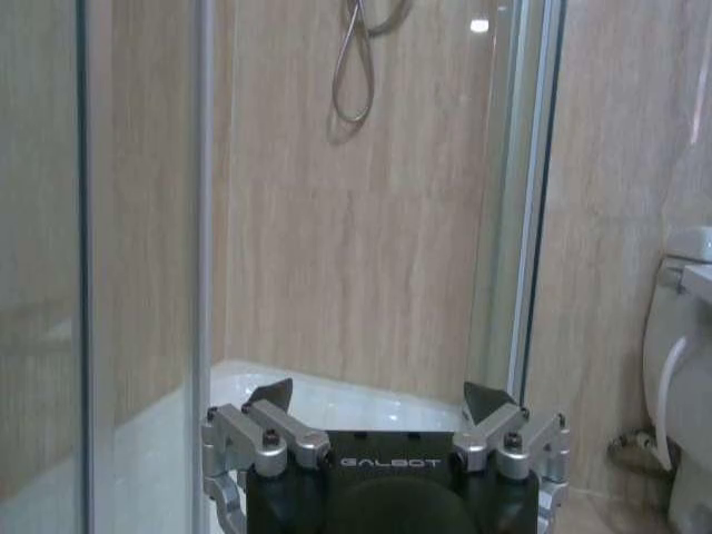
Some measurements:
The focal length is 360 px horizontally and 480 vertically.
### For this image, is point [571, 272] less than 50 cm away from the camera? Reply YES or NO.
NO

### For this image, is point [313, 191] less than 200 cm away from the camera? Reply YES or NO.
YES

### For this image, is point [576, 245] less than 180 cm away from the camera? Reply YES or NO.
YES

### For this image, is point [664, 352] less than 40 cm away from the camera? Reply YES or NO.
NO

### For this image, is point [682, 411] less than 200 cm away from the camera? Reply YES or NO.
YES

